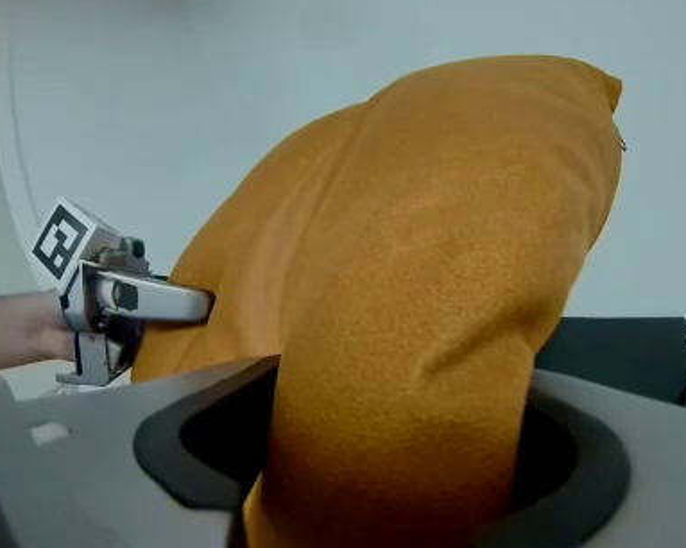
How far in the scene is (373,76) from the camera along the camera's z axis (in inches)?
27.73

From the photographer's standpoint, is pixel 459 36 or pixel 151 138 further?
pixel 151 138

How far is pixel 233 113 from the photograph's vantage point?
4.012ft

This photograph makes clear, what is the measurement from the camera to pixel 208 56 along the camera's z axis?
1.143 metres

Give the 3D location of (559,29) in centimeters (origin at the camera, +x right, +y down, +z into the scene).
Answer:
(47.6, -53.9, 33.8)

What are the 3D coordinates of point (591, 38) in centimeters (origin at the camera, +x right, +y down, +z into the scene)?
(53.6, -50.2, 30.3)

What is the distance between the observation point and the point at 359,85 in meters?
0.748

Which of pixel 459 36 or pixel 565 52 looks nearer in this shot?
pixel 565 52

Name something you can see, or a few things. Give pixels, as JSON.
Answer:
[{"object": "pillow", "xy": [437, 319]}]

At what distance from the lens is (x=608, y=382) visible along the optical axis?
0.574 m

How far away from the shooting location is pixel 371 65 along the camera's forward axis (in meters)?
0.686

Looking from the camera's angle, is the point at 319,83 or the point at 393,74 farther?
the point at 319,83

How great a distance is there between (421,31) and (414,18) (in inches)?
1.80

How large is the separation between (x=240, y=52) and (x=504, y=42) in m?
1.136

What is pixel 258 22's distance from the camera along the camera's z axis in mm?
840

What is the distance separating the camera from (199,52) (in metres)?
1.094

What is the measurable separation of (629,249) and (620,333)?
261mm

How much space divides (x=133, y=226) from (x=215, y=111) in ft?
2.453
